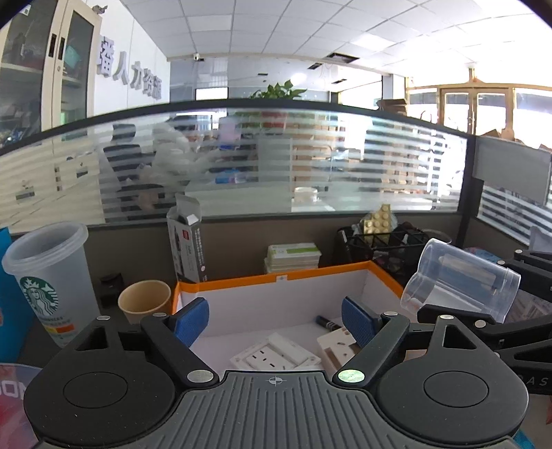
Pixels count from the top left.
* **the open carton at column 188, row 242 camera range:** 407 millimetres
* **camera-to-spot at pixel column 83, row 165 distance:** 383 millimetres
* **the spot at pixel column 284, row 197 z distance from camera:** 485 millimetres
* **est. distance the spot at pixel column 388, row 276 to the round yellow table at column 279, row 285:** round yellow table not visible
